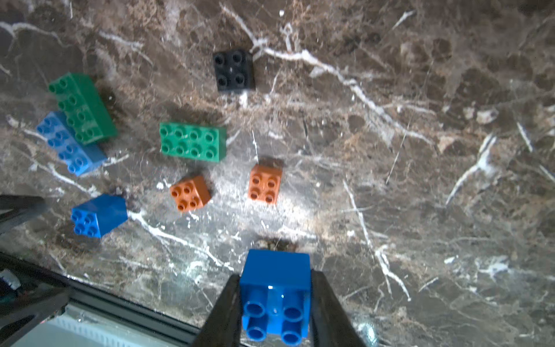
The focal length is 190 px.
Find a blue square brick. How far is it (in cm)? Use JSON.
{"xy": [276, 284], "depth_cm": 8.4}
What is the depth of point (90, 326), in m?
0.353
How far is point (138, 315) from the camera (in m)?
0.329
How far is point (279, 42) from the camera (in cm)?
17.9
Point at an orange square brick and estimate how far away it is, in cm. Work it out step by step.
Position in the image: (264, 181)
Opposite edges: (249, 181), (279, 187)
Size in the image = sqrt((279 - 249)^2 + (187 - 181)^2) = 31 px
Real size ≈ 3.1 cm
Distance = focal length * real size / size in the image = 190 * 3.1 / 31 = 19.0 cm
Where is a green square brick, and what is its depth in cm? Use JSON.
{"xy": [78, 98], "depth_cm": 20.0}
